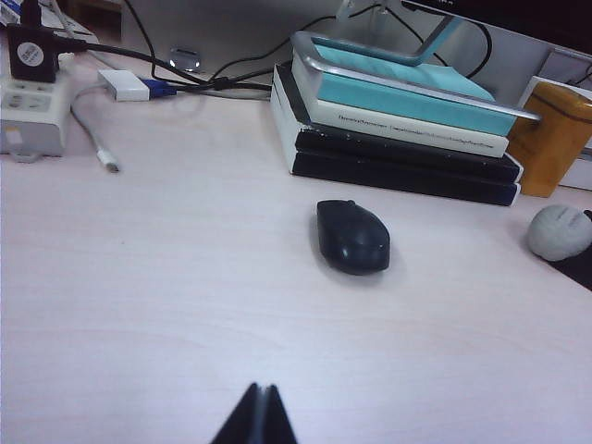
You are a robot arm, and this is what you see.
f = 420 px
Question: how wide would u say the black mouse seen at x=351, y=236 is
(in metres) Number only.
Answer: 0.060

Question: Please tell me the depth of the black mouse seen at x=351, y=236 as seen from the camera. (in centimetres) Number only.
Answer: 33.7

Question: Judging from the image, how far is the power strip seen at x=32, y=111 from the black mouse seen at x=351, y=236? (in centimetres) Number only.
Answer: 28.7

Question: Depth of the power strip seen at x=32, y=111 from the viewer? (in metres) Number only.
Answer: 0.354

